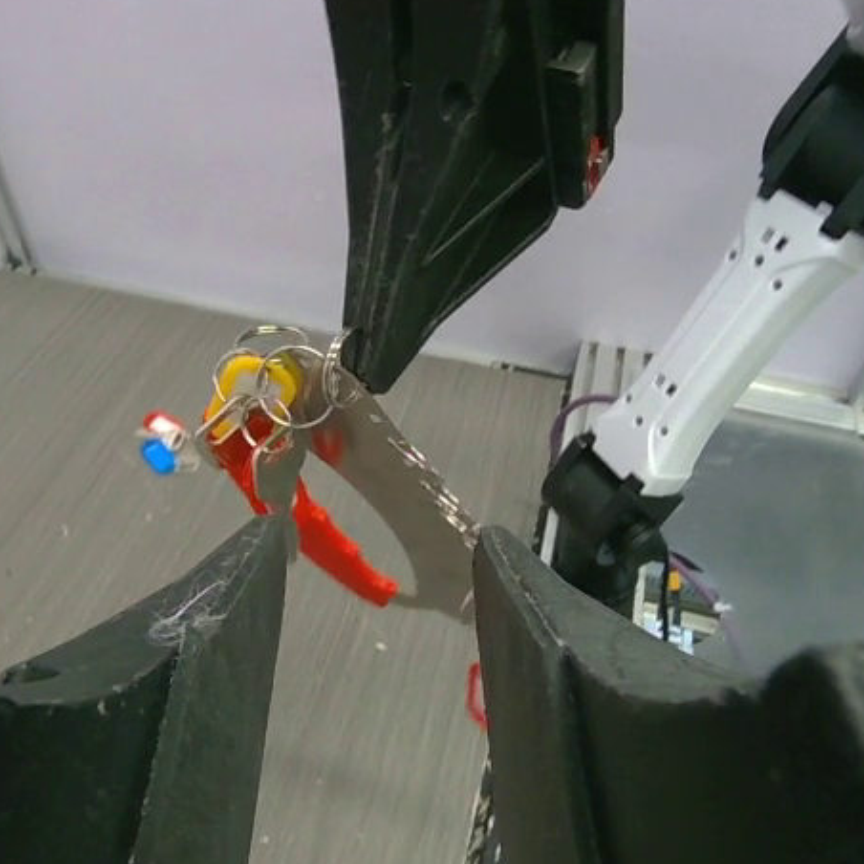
The lateral shift required before the jaws line up with the yellow tag seen at x=283, y=388 is 0.026 m to the left.
The along-axis distance from the fingertips to the yellow tag seen at x=283, y=388 works out to 0.056 m.
